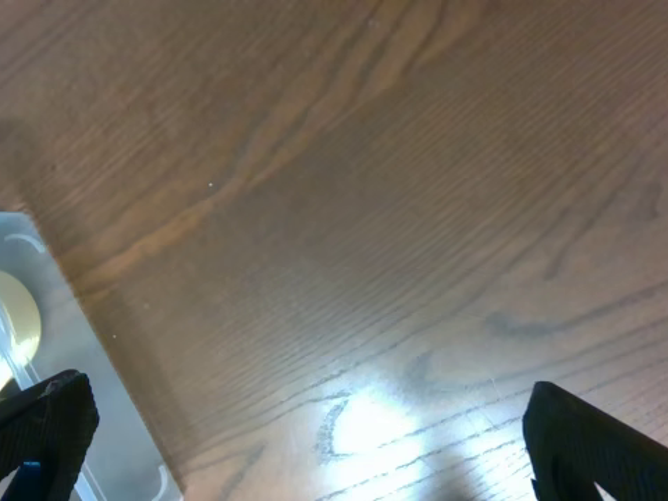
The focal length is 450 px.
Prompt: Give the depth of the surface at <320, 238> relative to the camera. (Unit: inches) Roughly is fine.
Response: 14 in

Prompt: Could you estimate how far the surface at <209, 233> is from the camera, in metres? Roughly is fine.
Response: 0.36 m

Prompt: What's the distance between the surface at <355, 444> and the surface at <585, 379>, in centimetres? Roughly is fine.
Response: 18 cm

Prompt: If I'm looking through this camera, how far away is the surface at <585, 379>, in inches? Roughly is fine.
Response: 13 in

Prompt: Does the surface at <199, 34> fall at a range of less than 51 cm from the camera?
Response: yes

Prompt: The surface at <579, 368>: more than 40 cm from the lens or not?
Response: no

